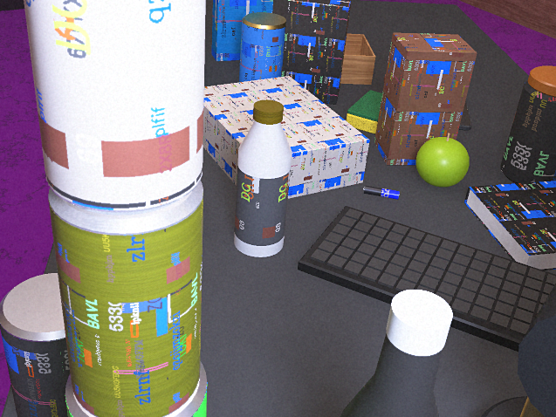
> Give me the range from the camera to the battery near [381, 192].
0.866 meters
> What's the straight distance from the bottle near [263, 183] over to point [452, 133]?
0.349 meters
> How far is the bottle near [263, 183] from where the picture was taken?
0.697 meters
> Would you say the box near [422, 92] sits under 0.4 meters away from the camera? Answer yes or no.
no
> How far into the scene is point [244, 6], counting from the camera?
1.178 meters
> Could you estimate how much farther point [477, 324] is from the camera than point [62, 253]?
0.370 meters
